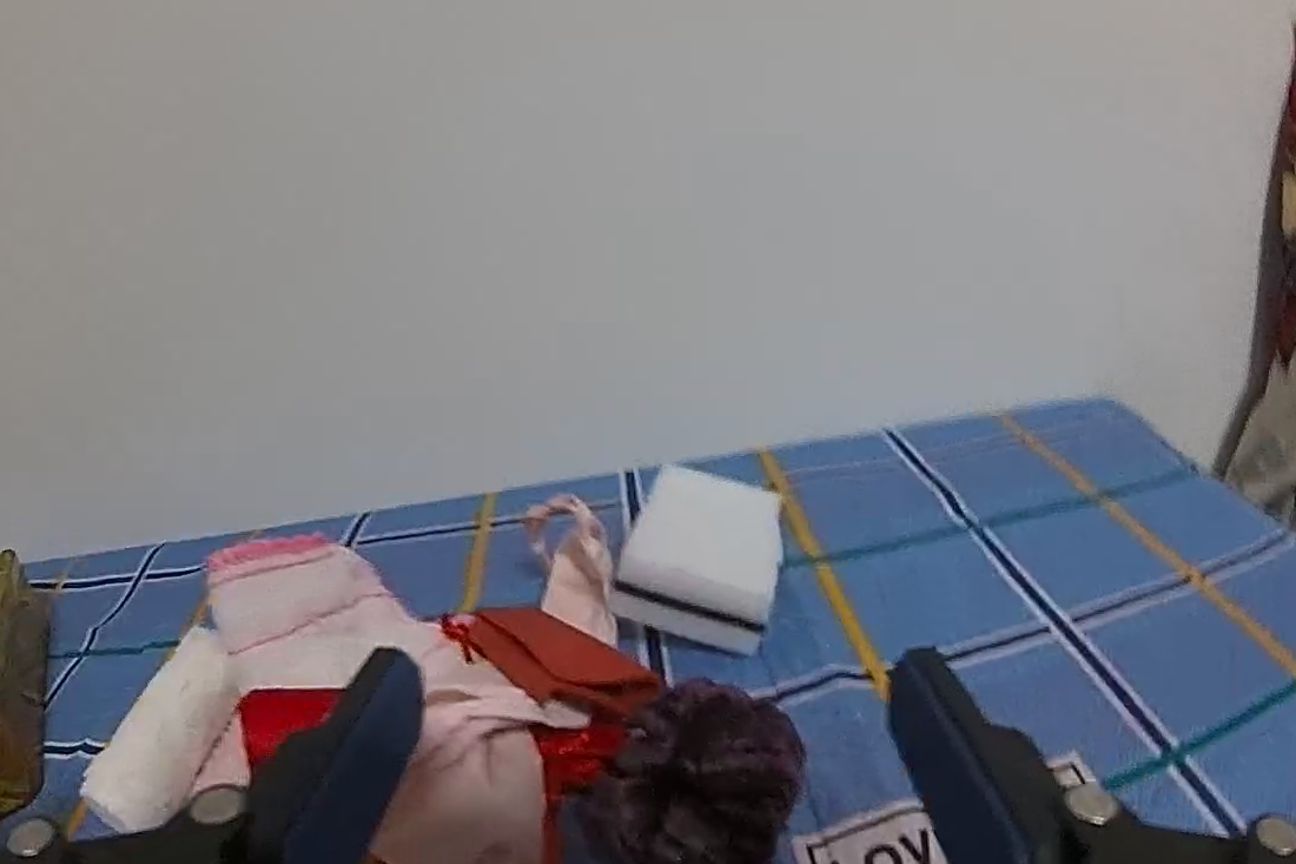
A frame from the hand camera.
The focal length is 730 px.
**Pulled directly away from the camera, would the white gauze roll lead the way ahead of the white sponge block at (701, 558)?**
No

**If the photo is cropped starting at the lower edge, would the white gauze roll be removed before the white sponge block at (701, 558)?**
Yes

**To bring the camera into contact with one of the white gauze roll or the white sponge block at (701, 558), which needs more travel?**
The white sponge block

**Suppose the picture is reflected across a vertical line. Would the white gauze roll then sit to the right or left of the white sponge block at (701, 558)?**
Right

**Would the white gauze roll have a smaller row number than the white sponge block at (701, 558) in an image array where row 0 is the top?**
No

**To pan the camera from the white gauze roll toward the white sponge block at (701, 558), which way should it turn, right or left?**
Right

